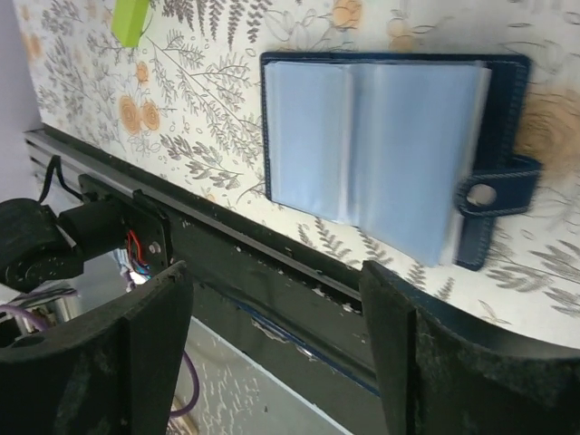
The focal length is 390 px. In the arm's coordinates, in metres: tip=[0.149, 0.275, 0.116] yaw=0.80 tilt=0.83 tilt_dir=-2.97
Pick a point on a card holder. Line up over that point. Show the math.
Card holder: pixel (494, 190)
Going straight down, the gripper lands at: (390, 201)
Error right in the picture ≈ 0.051 m
Error up in the picture ≈ 0.021 m
Picture right, in the arm's axes = (cos(yaw), sin(yaw)) = (cos(0.80), sin(0.80)) = (0.697, 0.717)
Picture up, in the arm's axes = (-sin(yaw), cos(yaw)) = (-0.717, 0.697)
Move = error right × picture right + error up × picture up = 0.051 × (0.697, 0.717) + 0.021 × (-0.717, 0.697) = (0.020, 0.051) m
Target = tip + move = (0.149, 0.275) + (0.020, 0.051) = (0.169, 0.326) m
Length of the move = √(0.020² + 0.051²) = 0.055 m
Lined up already (within 0.02 m)? 0.055 ≥ 0.02, so no
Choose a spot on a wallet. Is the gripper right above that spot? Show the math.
Wallet: pixel (391, 124)
Going straight down, the gripper lands at: (390, 201)
Error right in the picture ≈ -0.006 m
Error up in the picture ≈ 0.040 m
Picture right, in the arm's axes = (cos(yaw), sin(yaw)) = (cos(0.80), sin(0.80)) = (0.697, 0.717)
Picture up, in the arm's axes = (-sin(yaw), cos(yaw)) = (-0.717, 0.697)
Move = error right × picture right + error up × picture up = -0.006 × (0.697, 0.717) + 0.040 × (-0.717, 0.697) = (-0.033, 0.024) m
Target = tip + move = (0.149, 0.275) + (-0.033, 0.024) = (0.116, 0.299) m
Length of the move = √((-0.033)² + 0.024²) = 0.041 m
Lined up (within 0.02 m)? 0.041 ≥ 0.02, so no
